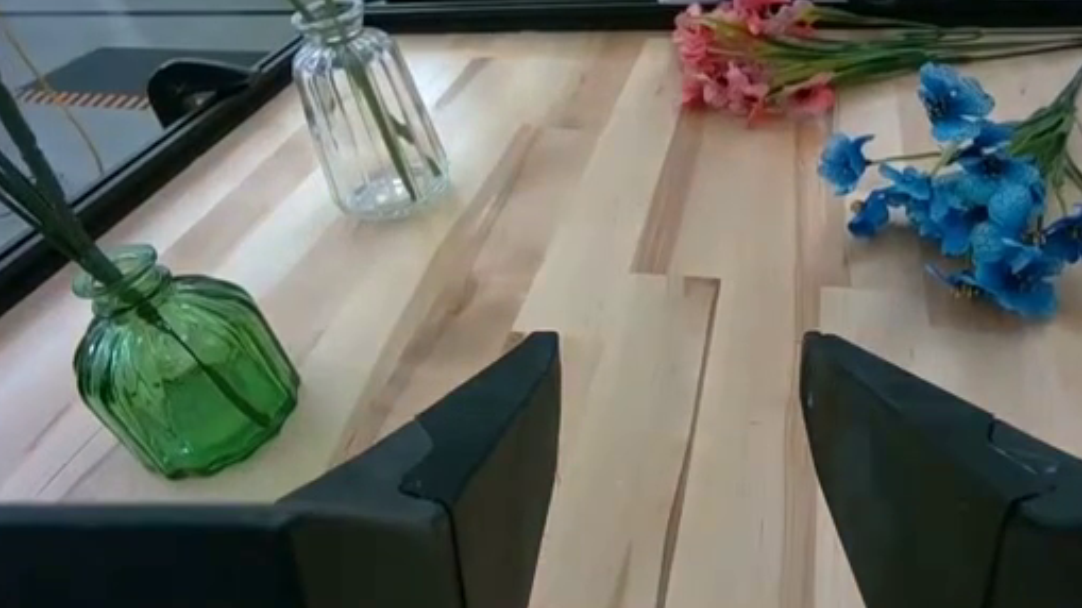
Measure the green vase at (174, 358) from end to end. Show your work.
Real size ≈ 7.8 cm
Opposite edges: (123, 282), (241, 458)
Apparent size = sqrt((241 - 123)^2 + (458 - 282)^2) = 212 px
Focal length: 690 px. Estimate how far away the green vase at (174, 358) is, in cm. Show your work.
Distance from the camera = focal length * real size / apparent size = 690 * 7.8 / 212 = 25.4 cm
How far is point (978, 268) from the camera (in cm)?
26.8
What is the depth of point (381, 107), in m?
0.356
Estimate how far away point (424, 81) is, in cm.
51.6
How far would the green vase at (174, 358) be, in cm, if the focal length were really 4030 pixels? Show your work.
Distance from the camera = focal length * real size / apparent size = 4030 * 7.8 / 212 = 148.3 cm
